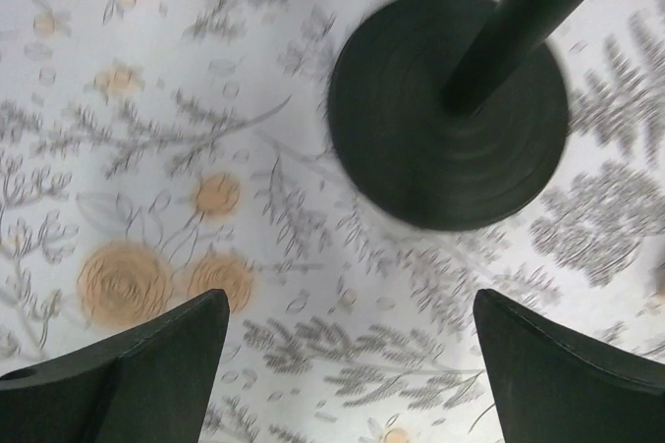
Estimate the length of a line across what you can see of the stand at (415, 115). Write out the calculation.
Physical size ≈ 10.5 cm
Opposite edges: (328, 115), (568, 115)
Size in the image = 568 − 328 = 240 px
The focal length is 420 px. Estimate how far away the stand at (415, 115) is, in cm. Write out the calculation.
Distance from the camera = focal length × physical size / size in the image = 420 × 10.5 / 240 = 18.4 cm
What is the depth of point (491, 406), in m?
0.191
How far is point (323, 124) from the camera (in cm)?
19.2
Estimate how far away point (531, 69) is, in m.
0.184
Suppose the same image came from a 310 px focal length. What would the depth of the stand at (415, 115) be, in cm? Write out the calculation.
Distance from the camera = focal length × physical size / size in the image = 310 × 10.5 / 240 = 13.6 cm
